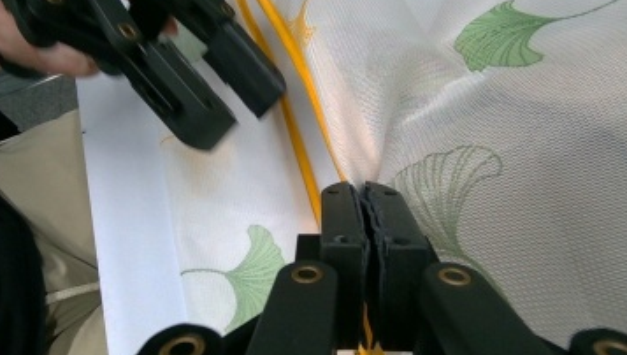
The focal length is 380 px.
<question>checking depth order, the spot at (143,266) or the spot at (406,296) nearer the camera?</question>
<answer>spot at (406,296)</answer>
<question>In this image, which is closer: the spot at (78,64) or the spot at (439,326)?</question>
<answer>spot at (439,326)</answer>
<question>Is the spot at (380,139) less than 7.6 cm from the camera?</question>
<answer>no</answer>
<question>Estimate the distance from the camera to the spot at (239,116). Answer in centimetres. A rough figure will do. Just the number.</question>
<answer>23</answer>
